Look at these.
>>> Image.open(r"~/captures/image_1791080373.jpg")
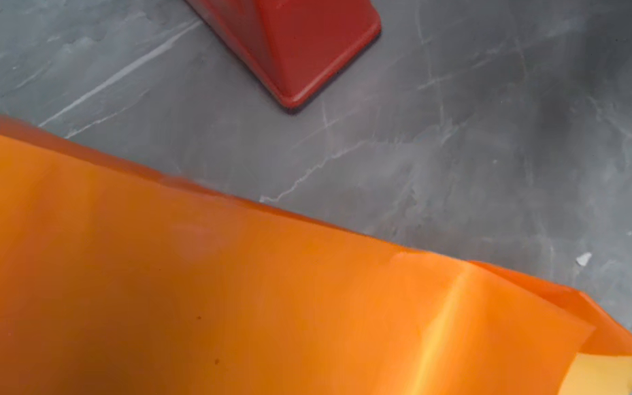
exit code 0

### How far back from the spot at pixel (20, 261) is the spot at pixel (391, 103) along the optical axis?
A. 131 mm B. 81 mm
B

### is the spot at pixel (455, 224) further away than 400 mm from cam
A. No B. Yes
A

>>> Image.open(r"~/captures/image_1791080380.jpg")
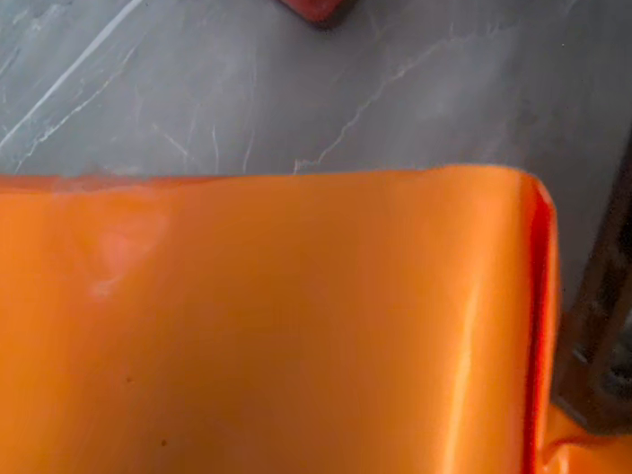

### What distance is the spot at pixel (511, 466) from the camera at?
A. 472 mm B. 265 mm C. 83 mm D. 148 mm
C

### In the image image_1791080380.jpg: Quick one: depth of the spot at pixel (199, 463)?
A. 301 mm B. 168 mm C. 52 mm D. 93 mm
D

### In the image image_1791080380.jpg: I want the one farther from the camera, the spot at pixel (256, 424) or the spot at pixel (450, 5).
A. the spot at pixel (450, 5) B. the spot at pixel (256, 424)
A

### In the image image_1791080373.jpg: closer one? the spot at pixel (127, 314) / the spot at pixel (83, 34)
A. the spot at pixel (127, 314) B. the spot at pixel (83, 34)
A

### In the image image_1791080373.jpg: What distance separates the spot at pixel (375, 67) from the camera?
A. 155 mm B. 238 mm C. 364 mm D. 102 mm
B

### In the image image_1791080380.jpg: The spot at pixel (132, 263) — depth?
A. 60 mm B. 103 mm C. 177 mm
B

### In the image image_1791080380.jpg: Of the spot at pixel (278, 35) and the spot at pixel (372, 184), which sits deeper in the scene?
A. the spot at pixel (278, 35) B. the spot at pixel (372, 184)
A

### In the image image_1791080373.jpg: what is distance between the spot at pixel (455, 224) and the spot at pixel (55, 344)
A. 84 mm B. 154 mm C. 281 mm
B

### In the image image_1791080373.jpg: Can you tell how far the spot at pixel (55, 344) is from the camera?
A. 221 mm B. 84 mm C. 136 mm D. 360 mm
C

